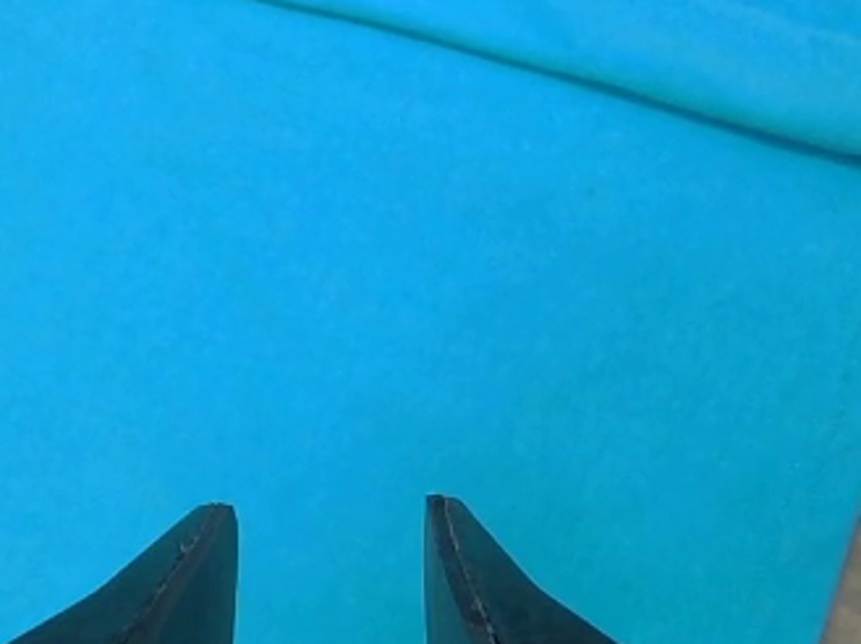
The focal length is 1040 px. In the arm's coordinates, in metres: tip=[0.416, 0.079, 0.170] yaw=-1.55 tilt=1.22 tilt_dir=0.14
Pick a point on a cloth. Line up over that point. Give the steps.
Cloth: pixel (11, 195)
Spot straight below the gripper: (507, 625)
Gap right in the picture ~ -0.168 m
Gap up in the picture ~ 0.157 m
Picture right, in the arm's axes = (cos(yaw), sin(yaw)) = (cos(-1.55), sin(-1.55)) = (0.021, -1.000)
Picture up, in the arm's axes = (-sin(yaw), cos(yaw)) = (1.000, 0.021)
Move = gap right * picture right + gap up * picture up = -0.168 * (0.021, -1.000) + 0.157 * (1.000, 0.021) = (0.153, 0.171) m
New position = tip + move = (0.416, 0.079) + (0.153, 0.171) = (0.569, 0.250) m
Length of the move = sqrt(0.153**2 + 0.171**2) = 0.229 m
Lined up before moving (within 0.02 m)? 0.229 >= 0.02, so no
